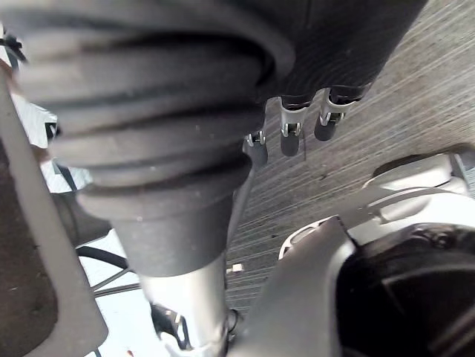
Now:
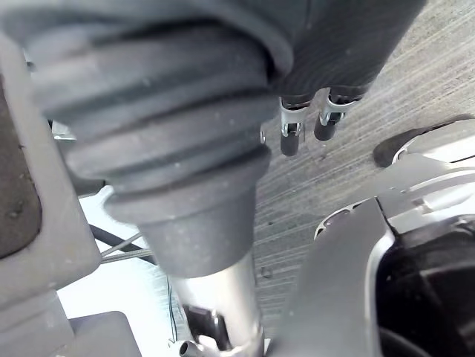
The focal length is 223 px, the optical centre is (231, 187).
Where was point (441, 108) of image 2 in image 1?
[442, 135]
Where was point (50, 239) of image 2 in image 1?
[66, 325]
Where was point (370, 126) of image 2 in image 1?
[370, 150]
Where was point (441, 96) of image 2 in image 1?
[441, 123]
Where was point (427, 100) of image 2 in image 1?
[427, 126]
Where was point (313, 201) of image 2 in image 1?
[314, 217]
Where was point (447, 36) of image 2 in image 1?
[448, 63]
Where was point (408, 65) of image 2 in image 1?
[409, 90]
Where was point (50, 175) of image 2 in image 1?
[62, 266]
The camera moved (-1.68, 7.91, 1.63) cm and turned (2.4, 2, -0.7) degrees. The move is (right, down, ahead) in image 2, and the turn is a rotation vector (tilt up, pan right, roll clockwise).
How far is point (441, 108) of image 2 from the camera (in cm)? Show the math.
In image 1: (442, 135)
Lens distortion: small
With the camera's turn undone = (442, 135) rotated by (-2.4, -2, 0.7) degrees = (427, 149)
Shift in y = 149 - 108 = 41 px
Pixels from centre = 149 - 187 = -38 px
Depth = (focal length * move down - pixels from centre * move ahead) / shift = (223 * 7.91 - (-38) * 1.63) / 41 = (1763.93 - (-61.94)) / 41 = 1825.87 / 41 = 44.5 cm
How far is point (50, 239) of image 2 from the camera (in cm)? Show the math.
In image 1: (66, 325)
Lens distortion: small
With the camera's turn undone = (66, 325) rotated by (-2.4, -2, 0.7) degrees = (47, 340)
Shift in y = 340 - 239 = 101 px
Pixels from centre = 340 - 187 = 153 px
Depth = (focal length * move down - pixels from centre * move ahead) / shift = (223 * 7.91 - 153 * 1.63) / 101 = (1763.93 - 249.39) / 101 = 1514.54 / 101 = 15.0 cm
